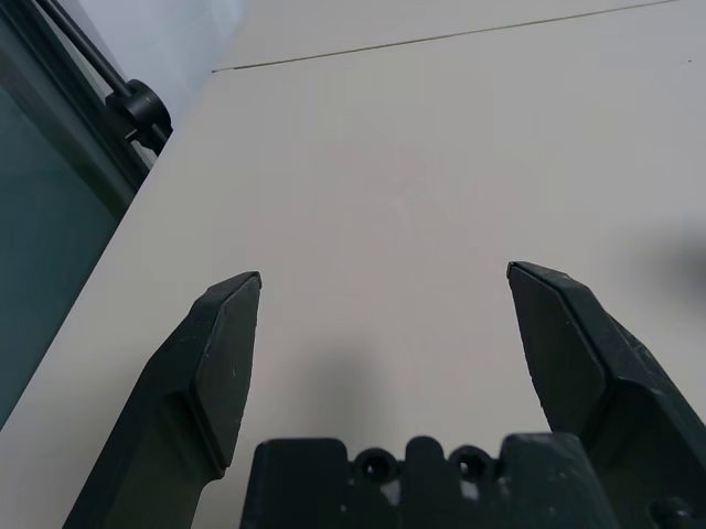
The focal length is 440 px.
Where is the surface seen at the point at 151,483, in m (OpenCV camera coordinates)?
(-0.033, 0.036, 0.071)

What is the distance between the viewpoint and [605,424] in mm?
82

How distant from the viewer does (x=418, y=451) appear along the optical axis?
2.47 inches

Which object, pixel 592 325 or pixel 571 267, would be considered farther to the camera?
pixel 571 267

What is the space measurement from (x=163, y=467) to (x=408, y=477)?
4.4cm

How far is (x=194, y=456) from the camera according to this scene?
0.086 metres

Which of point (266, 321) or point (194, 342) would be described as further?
point (266, 321)

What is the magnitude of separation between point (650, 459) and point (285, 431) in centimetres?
15.3

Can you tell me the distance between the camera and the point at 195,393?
0.261 ft

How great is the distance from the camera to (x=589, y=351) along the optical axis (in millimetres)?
84

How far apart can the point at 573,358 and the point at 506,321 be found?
5.02 inches

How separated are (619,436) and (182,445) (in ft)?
0.267

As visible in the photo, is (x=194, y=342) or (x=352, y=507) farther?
(x=194, y=342)

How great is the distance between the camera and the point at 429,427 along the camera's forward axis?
0.611 ft

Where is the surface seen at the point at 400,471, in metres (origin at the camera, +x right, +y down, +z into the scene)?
(0.006, 0.028, 0.060)

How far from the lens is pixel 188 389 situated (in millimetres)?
78

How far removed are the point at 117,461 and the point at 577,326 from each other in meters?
0.087

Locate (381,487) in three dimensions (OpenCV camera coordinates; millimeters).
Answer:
(4, 30, 58)

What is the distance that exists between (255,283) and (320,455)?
62mm

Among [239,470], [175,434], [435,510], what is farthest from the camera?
[239,470]

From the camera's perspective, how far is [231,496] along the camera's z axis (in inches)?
7.01

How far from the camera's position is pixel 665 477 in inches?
2.76

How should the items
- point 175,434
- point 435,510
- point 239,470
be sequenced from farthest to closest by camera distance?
1. point 239,470
2. point 175,434
3. point 435,510
